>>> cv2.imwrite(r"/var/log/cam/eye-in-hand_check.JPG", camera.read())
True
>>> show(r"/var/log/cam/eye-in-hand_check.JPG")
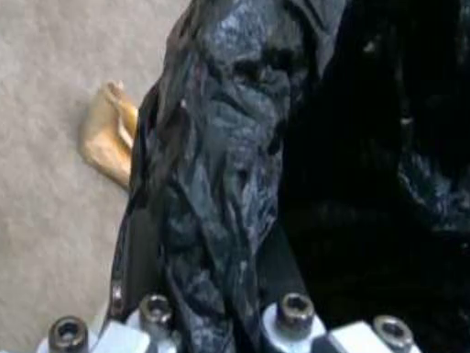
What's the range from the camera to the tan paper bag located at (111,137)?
about 56.5 centimetres
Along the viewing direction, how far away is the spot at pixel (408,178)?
about 21.5 centimetres
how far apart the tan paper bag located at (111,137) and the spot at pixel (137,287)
about 48.5 centimetres
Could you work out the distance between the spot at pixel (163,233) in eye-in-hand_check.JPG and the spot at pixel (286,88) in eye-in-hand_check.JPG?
about 4.7 centimetres
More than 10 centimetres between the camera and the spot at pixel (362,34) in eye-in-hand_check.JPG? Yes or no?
yes
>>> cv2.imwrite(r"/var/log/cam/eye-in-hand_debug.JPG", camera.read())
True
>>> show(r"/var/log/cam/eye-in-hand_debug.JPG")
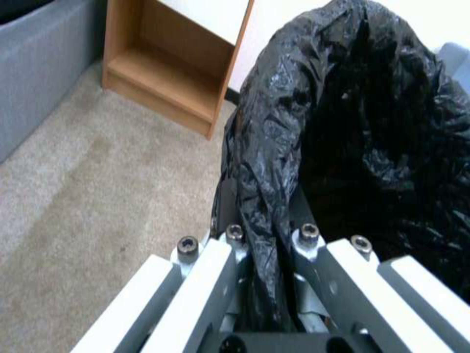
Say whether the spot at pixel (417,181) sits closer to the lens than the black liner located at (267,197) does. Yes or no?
no
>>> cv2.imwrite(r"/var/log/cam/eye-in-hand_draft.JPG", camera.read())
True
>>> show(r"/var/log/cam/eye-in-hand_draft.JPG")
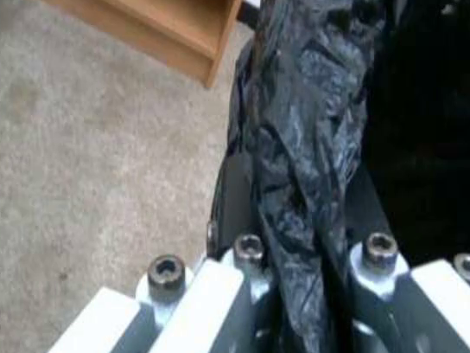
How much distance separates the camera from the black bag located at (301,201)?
about 10.0 centimetres
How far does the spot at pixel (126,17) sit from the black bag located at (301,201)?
about 80.4 centimetres
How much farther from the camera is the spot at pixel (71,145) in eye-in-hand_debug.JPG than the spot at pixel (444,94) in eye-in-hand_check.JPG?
39.7 centimetres
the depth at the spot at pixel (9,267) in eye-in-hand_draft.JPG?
about 50.1 centimetres
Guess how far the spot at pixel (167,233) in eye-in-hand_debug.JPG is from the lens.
about 57.8 centimetres
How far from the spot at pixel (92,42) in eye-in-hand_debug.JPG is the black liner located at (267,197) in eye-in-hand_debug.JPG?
about 91.8 centimetres
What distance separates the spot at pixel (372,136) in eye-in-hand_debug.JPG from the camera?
about 20.0 centimetres
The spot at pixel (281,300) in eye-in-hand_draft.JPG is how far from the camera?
about 9.4 centimetres
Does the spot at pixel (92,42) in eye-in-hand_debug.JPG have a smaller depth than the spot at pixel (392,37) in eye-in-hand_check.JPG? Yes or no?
no
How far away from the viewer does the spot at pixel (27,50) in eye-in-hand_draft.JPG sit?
about 71.8 centimetres
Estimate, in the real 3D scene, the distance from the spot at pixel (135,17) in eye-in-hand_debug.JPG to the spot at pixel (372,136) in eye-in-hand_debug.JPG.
about 94.7 centimetres
